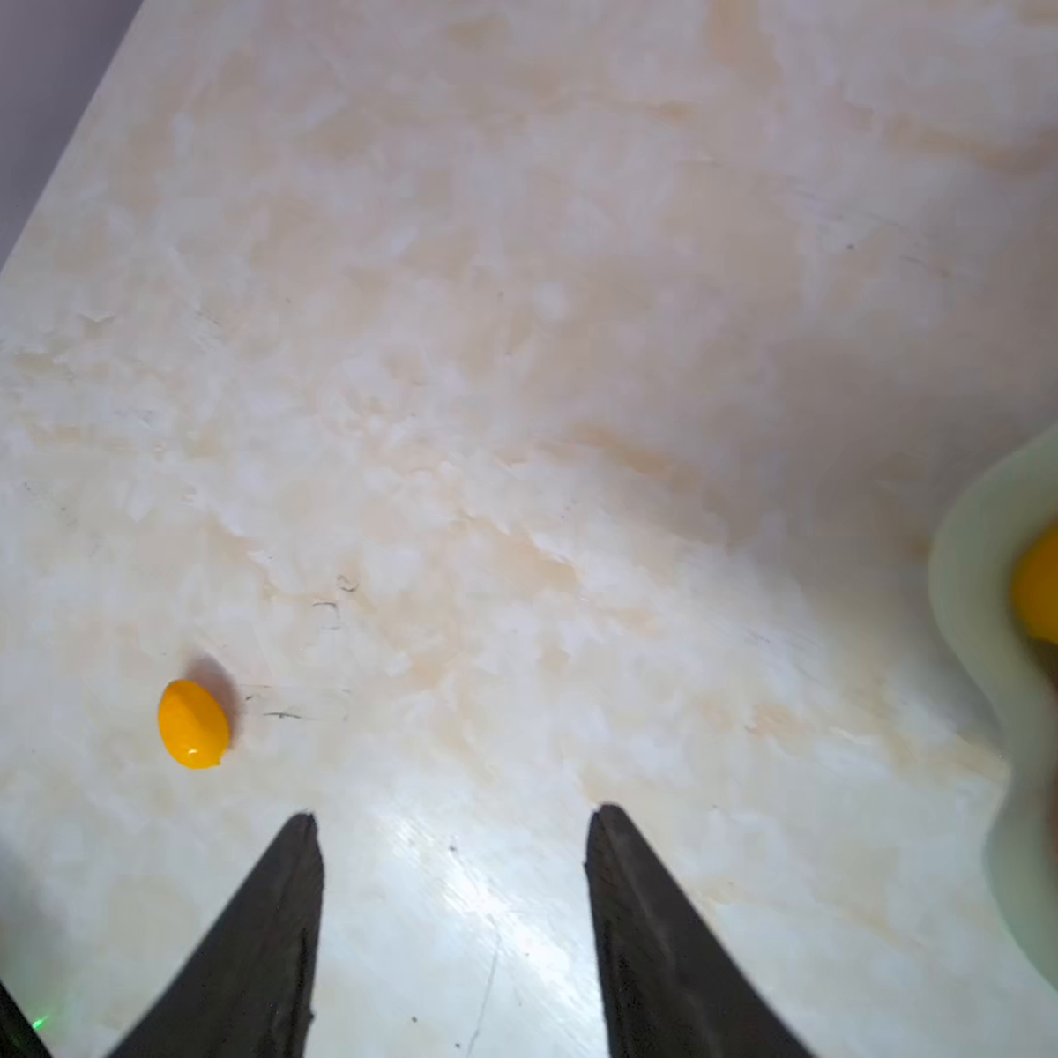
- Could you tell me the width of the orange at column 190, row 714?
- 0.027 m.
